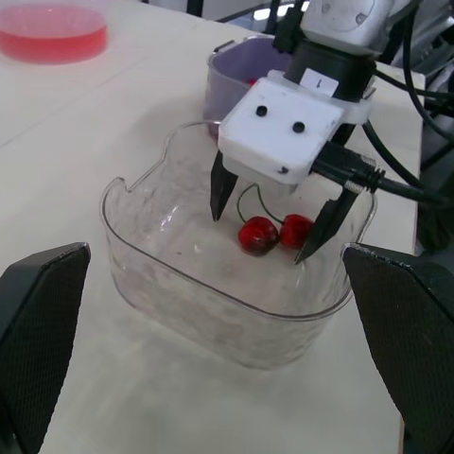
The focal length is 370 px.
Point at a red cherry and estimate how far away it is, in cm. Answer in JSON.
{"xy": [258, 235], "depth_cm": 27.9}
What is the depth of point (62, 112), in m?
0.421
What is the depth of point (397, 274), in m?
0.077
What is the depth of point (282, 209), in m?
0.324
